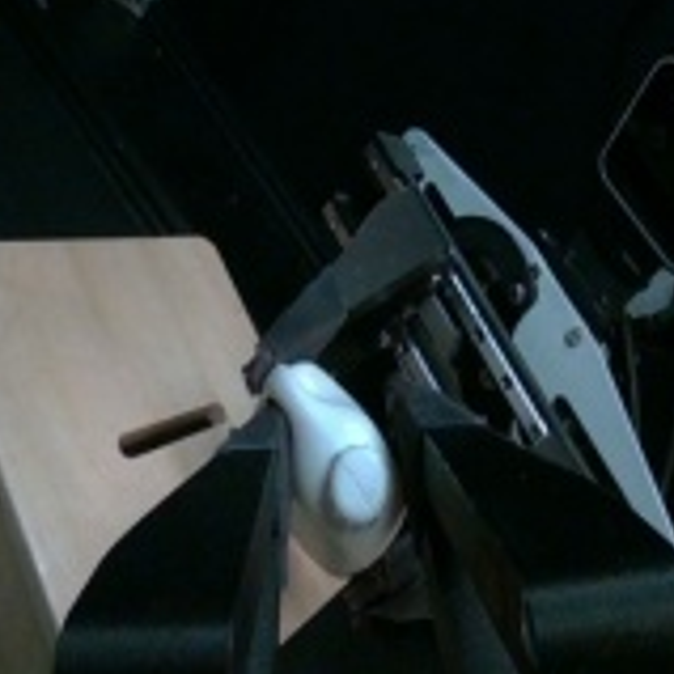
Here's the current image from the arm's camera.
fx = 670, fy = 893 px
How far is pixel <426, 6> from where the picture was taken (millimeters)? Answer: Its depth is about 612 millimeters.
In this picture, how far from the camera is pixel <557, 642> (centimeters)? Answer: It's roughly 7.1 centimeters from the lens.
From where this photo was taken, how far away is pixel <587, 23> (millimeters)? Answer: Roughly 565 millimeters.
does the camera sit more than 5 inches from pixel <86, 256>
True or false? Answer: true
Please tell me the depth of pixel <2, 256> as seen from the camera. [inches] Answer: About 9.9 inches.
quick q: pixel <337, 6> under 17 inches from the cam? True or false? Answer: false
